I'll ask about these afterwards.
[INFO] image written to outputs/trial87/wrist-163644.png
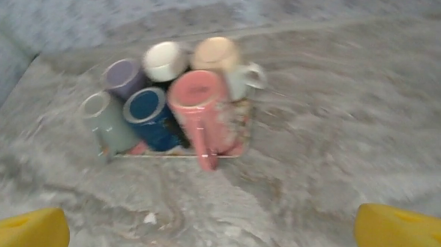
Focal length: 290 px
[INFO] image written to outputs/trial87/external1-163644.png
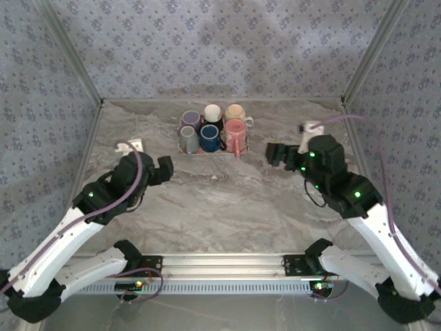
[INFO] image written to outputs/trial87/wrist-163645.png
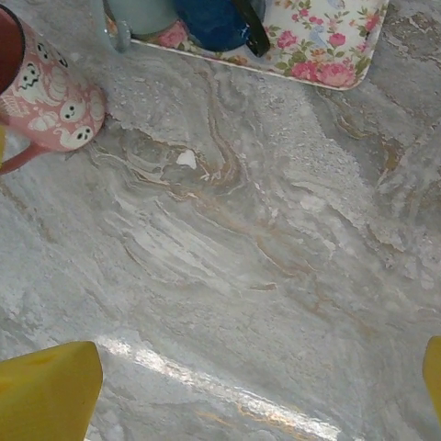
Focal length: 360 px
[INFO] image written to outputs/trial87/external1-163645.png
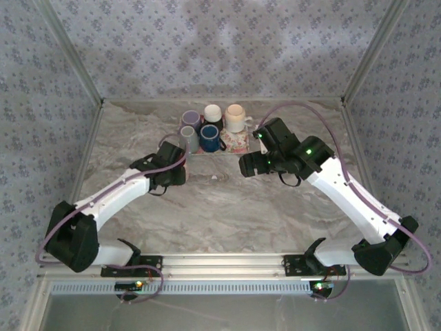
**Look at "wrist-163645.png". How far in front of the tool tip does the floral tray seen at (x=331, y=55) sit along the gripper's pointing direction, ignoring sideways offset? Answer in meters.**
approximately 0.319 m

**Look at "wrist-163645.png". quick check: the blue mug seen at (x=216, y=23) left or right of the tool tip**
left

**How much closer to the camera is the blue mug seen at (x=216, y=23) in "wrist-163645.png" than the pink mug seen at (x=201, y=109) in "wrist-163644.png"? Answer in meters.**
0.072 m

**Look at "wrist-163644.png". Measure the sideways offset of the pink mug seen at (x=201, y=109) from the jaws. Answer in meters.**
0.009 m to the left

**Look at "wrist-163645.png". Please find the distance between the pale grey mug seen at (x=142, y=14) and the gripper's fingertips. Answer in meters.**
approximately 0.362 m

